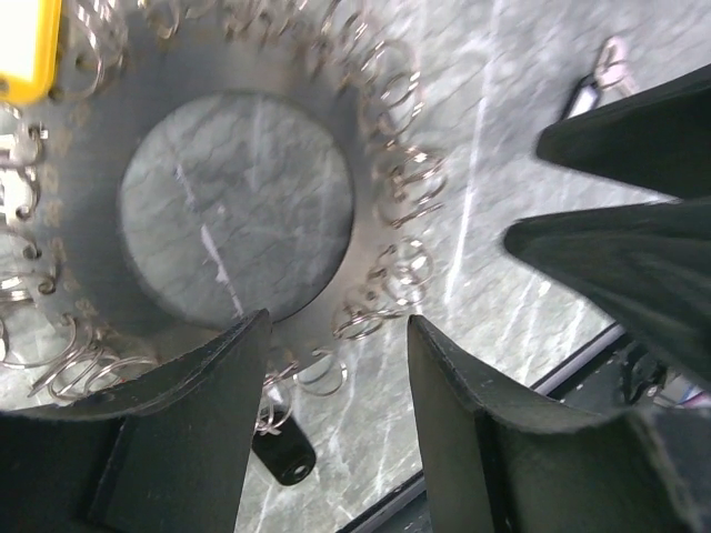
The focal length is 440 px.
is the yellow-tagged key at x=28, y=21 left of the jaws
(yes/no)
yes
Ignoring left-right and up-down, how far ahead of the fingers along the gripper's axis is the yellow-tagged key at x=28, y=21 in centimetres?
Approx. 3.2 centimeters.
